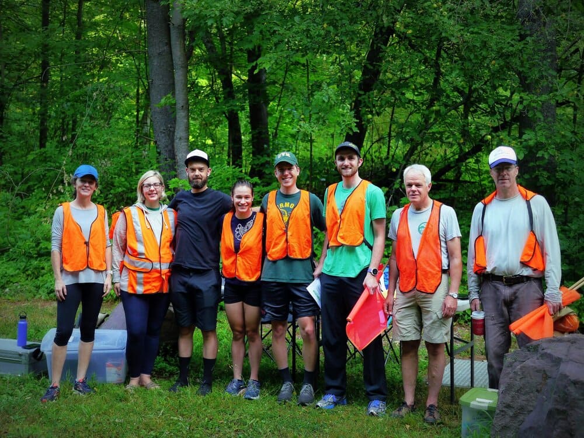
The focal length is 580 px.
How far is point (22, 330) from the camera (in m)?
5.488
